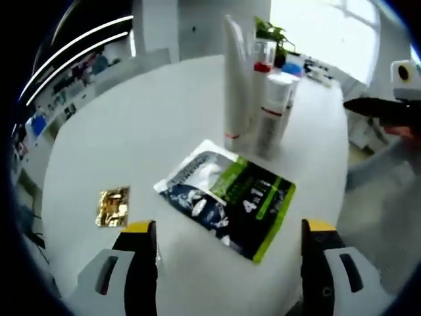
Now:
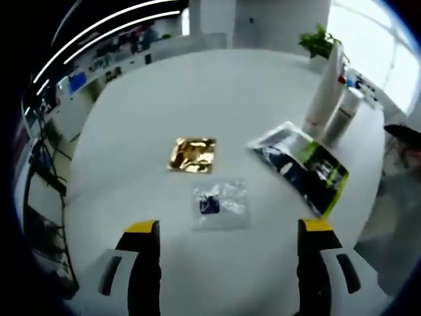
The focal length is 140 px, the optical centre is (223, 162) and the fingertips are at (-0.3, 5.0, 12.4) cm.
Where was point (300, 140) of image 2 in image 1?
[219, 163]
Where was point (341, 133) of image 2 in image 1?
[275, 137]
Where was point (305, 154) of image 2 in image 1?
[226, 181]
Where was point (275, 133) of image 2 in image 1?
[189, 162]
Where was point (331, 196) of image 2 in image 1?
[267, 228]
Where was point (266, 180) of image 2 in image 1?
[175, 227]
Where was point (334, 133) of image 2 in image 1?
[264, 141]
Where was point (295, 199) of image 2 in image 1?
[212, 246]
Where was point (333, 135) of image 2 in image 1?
[264, 144]
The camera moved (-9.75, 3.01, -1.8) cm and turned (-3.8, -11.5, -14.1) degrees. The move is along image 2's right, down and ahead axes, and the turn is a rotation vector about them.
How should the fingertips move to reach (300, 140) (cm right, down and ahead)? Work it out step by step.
In image 1: (219, 163)
Lens distortion: too large to triangulate
Estimated depth ≈ 21.6 cm
Right of the camera ≈ 13.4 cm
Down from the camera ≈ -3.7 cm
From the fingertips = (right, down, depth) − fingertips = (13.4, -3.7, 21.6) − (-0.3, 5.0, 12.4) = (13.7, -8.7, 9.2) cm
If I closed now, would that point be between the fingertips? no
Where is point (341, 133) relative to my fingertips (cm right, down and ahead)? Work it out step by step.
In image 1: (275, 137)
Lens distortion: too large to triangulate
Estimated depth ≈ 17.9 cm
Right of the camera ≈ 20.9 cm
Down from the camera ≈ -5.1 cm
From the fingertips = (right, down, depth) − fingertips = (20.9, -5.1, 17.9) − (-0.3, 5.0, 12.4) = (21.2, -10.1, 5.5) cm
If I closed now, would that point be between the fingertips? no
